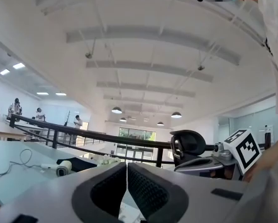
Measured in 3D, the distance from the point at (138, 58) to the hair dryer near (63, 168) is 3.76 m.
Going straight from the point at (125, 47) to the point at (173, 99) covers 4.09 m.
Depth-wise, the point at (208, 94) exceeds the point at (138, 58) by 1.23 m.
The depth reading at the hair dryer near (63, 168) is 0.35 m.
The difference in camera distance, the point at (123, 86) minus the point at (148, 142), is 3.85 m.
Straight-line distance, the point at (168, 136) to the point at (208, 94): 3.54 m.
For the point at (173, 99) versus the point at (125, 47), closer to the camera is the point at (125, 47).
